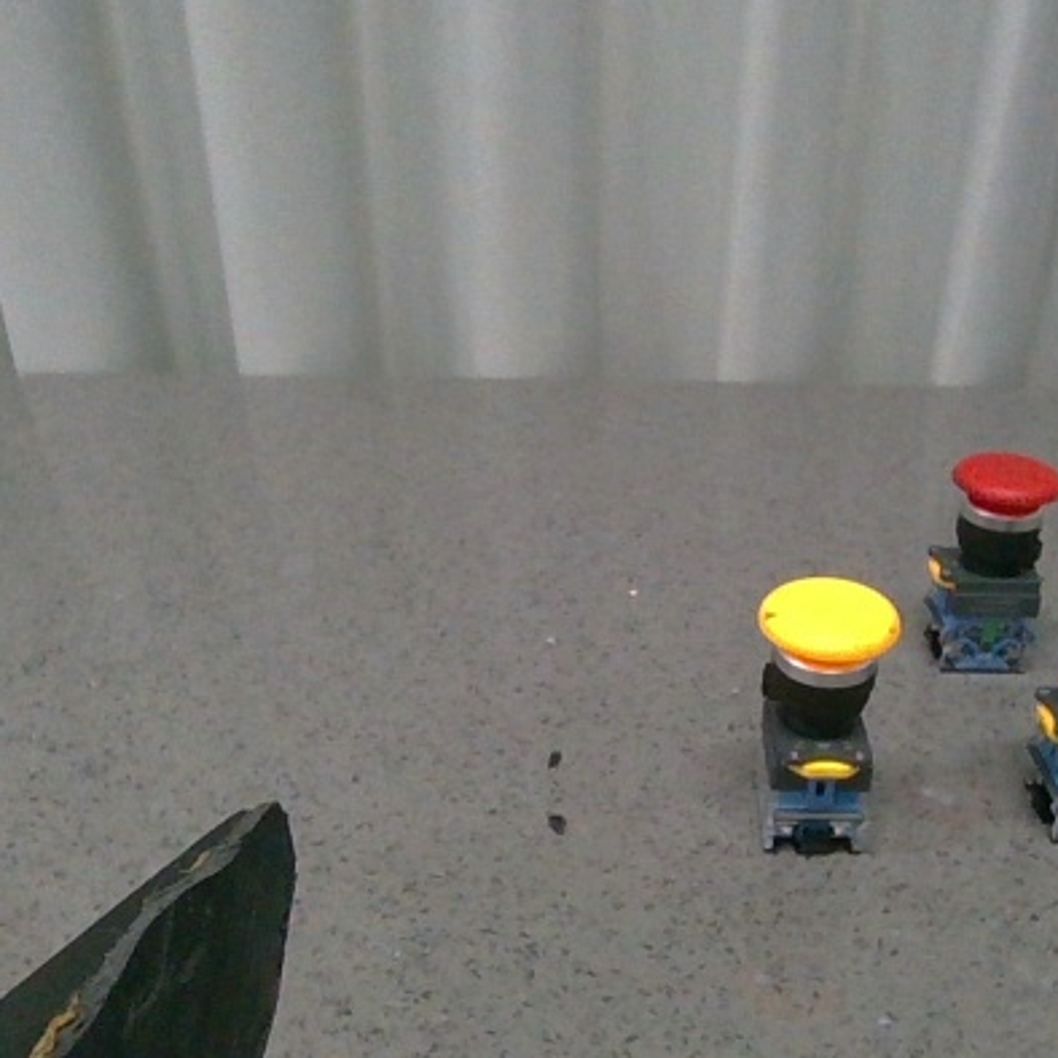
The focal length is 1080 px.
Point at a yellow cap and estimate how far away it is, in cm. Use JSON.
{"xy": [825, 621], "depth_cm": 29.4}
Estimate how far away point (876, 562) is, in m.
0.48
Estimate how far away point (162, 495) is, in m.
0.54
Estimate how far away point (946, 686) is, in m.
0.40
